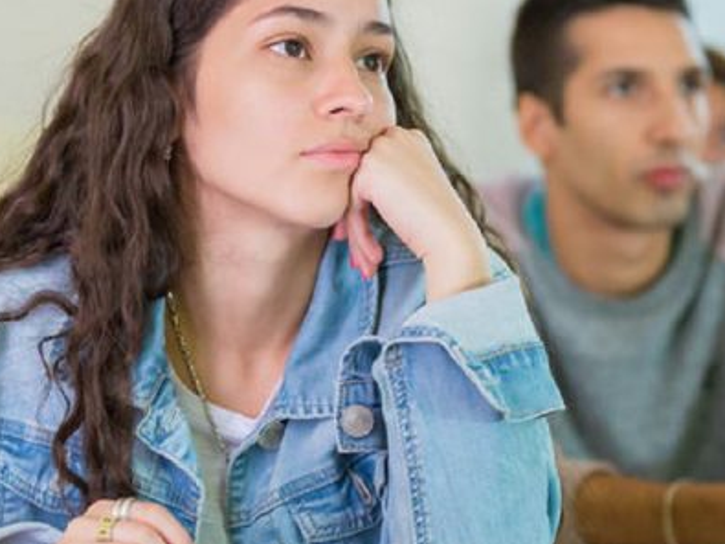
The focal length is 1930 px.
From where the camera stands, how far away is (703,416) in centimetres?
268

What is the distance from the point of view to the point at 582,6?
2794 mm

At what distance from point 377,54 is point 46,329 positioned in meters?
0.39

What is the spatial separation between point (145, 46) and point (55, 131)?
0.43ft

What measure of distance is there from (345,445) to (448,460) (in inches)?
4.3

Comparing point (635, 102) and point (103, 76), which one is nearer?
point (103, 76)

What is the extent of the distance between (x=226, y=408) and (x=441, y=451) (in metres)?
0.23

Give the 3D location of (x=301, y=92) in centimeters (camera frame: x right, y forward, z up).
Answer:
(-5, 166, 15)

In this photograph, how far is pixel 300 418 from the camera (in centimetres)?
165

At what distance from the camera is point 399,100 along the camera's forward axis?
73.5 inches

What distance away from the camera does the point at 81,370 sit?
1.58 meters

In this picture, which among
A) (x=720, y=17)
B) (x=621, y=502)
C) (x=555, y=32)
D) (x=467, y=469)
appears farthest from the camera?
(x=720, y=17)

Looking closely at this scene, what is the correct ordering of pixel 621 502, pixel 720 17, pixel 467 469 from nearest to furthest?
pixel 467 469 → pixel 621 502 → pixel 720 17

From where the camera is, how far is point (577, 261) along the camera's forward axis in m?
2.70

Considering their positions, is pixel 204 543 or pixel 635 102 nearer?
pixel 204 543

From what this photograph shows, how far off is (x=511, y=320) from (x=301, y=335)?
0.68 ft

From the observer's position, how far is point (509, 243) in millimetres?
2638

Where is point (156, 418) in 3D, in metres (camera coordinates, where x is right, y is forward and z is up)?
(-0.17, 1.60, -0.12)

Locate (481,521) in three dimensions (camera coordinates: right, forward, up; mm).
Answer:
(97, 1563, -202)

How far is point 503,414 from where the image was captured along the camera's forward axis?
1564mm

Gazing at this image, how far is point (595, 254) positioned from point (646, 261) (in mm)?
74

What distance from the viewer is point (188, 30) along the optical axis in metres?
1.72

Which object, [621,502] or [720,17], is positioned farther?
[720,17]
